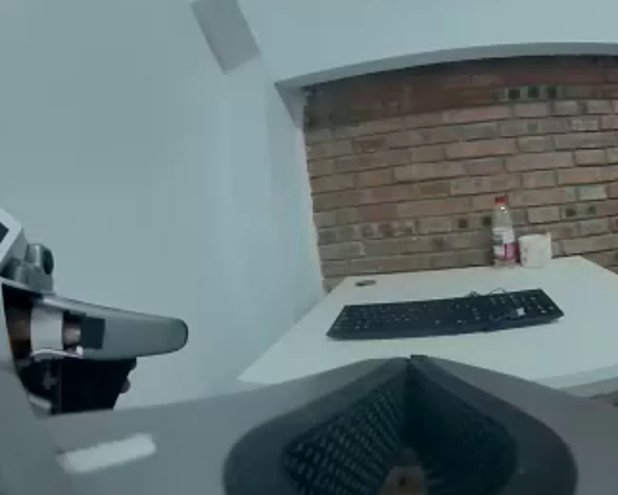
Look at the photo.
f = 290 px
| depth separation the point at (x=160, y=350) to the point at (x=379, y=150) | 26.6 in |
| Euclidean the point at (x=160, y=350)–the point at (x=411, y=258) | 32.4 in |
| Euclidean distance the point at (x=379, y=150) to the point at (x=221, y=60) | 22.8 in |
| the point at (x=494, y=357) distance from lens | 14.5 in |
